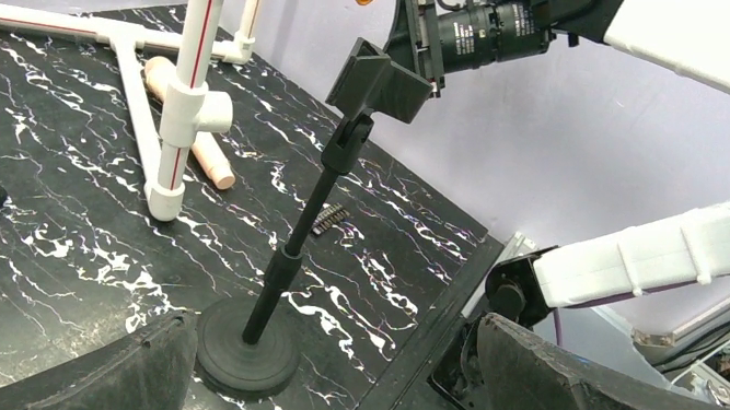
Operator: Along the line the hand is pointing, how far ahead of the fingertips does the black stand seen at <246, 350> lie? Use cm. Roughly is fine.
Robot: 14
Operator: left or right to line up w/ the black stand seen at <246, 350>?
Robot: left
